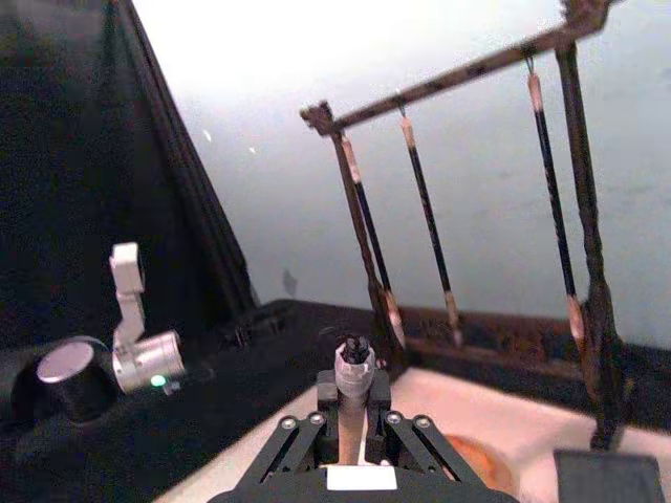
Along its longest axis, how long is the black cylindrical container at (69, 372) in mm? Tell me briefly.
Around 93 mm long.

